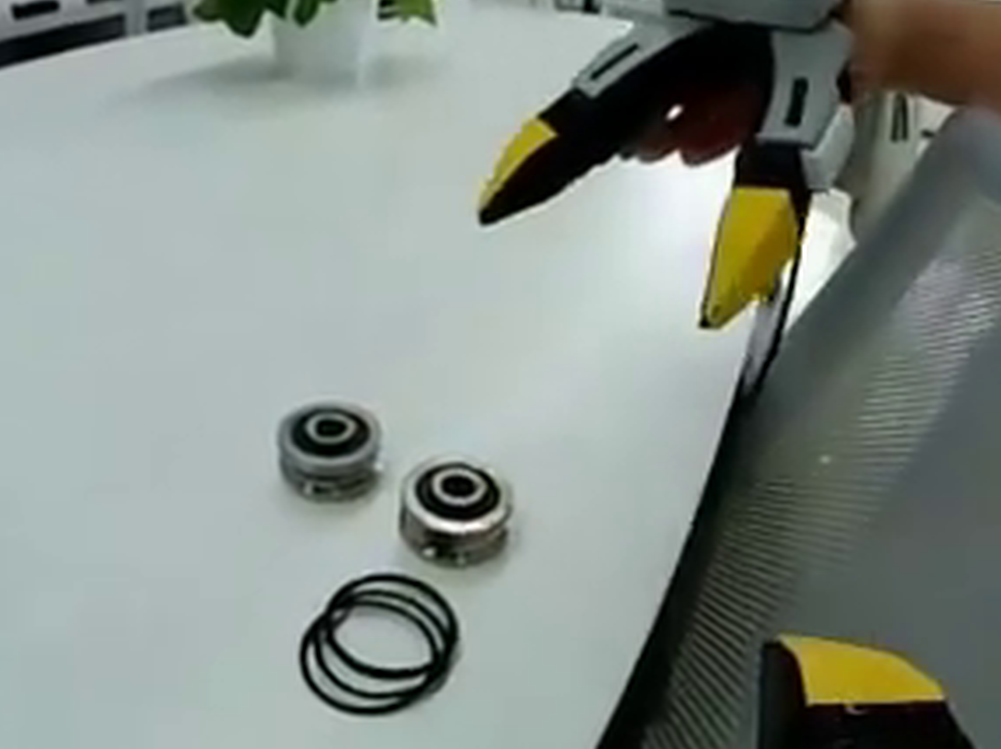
The physical width of the wheel @ (330,453) comes out to 1.6 inches.
The picture puts the wheel @ (330,453) at a depth of 11.3 inches.
